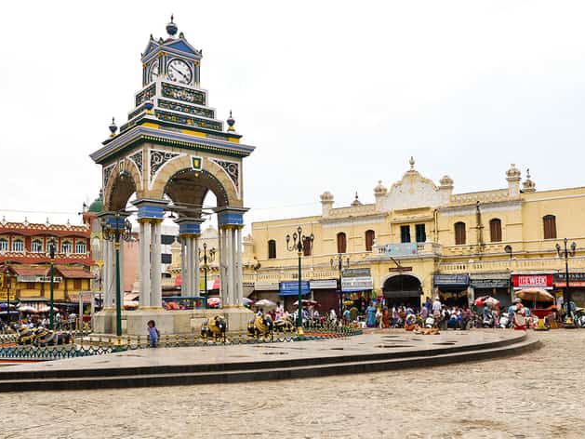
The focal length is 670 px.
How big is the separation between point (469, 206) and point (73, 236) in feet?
111

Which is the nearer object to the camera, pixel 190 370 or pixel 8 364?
pixel 190 370

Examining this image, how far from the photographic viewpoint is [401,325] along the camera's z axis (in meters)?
31.8

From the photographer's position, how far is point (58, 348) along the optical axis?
16.8 metres

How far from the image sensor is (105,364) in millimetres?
12219

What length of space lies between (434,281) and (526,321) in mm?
9452

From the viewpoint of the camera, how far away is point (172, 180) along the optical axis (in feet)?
72.2

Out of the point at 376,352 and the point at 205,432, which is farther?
the point at 376,352

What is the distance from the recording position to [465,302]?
37007 millimetres

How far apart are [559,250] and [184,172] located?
74.2 ft

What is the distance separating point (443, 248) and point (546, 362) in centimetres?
2534

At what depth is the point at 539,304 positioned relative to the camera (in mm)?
34229

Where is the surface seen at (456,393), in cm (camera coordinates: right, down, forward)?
(240, 256, 973)

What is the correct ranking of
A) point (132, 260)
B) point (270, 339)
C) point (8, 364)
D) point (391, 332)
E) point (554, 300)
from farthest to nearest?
1. point (132, 260)
2. point (554, 300)
3. point (391, 332)
4. point (270, 339)
5. point (8, 364)

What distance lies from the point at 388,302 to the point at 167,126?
2256 centimetres

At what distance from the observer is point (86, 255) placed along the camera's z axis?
186 ft

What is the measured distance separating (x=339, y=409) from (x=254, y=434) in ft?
5.81

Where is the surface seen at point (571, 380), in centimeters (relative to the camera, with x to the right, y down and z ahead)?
(459, 265, 1090)

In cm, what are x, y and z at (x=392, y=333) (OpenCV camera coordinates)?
(362, 411, 2395)

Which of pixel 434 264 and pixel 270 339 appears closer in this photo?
pixel 270 339

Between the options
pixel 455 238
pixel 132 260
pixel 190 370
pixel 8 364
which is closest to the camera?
pixel 190 370

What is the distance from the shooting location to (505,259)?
1410 inches

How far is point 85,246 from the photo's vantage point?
187ft
